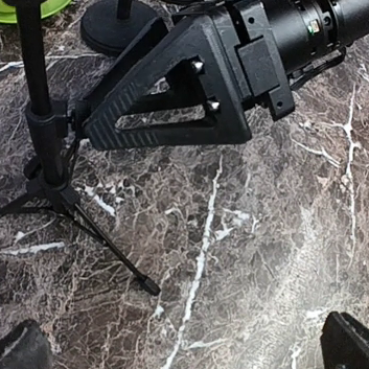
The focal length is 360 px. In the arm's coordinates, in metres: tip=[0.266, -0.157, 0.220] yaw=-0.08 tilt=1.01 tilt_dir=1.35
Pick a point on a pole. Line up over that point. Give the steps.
Pole: at (40, 117)
Going straight down, the gripper lands at: (132, 350)
Offset right in the picture: about -0.069 m
Offset up in the picture: about 0.112 m
Picture right, in the arm's axes = (cos(yaw), sin(yaw)) = (cos(-0.08), sin(-0.08)) = (0.997, -0.080)
Picture up, in the arm's axes = (-sin(yaw), cos(yaw)) = (0.080, 0.997)
Move = offset right * picture right + offset up * picture up = -0.069 * (0.997, -0.080) + 0.112 * (0.080, 0.997) = (-0.060, 0.117) m
New position = tip + move = (0.266, -0.157) + (-0.060, 0.117) = (0.206, -0.040) m
Distance to move = sqrt((-0.060)^2 + 0.117^2) = 0.131 m
Lined up already (within 0.02 m)? 0.131 >= 0.02, so no
